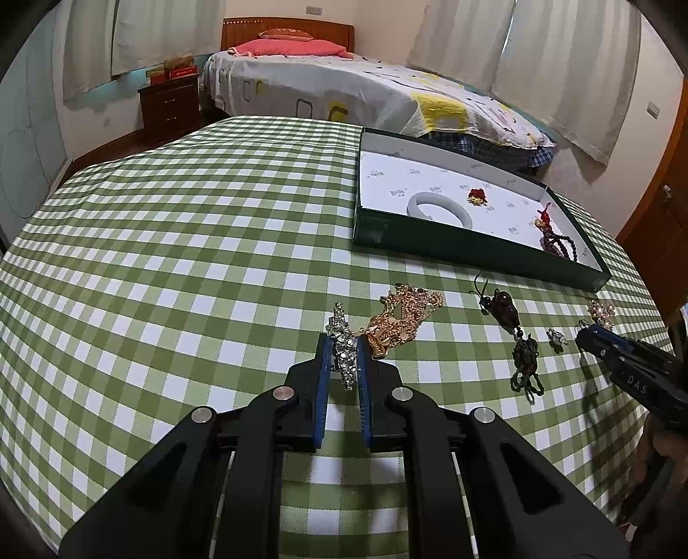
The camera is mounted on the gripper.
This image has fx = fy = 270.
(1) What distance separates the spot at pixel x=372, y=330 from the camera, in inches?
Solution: 6.2 in
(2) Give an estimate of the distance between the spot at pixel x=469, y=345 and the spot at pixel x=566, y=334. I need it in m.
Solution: 0.124 m
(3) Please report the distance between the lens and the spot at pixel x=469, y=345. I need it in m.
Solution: 0.161 m
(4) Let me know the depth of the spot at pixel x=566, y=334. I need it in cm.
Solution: 17.7 cm
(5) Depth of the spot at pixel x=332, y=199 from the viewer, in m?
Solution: 0.246 m
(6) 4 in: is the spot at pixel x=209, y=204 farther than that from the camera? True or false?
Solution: true
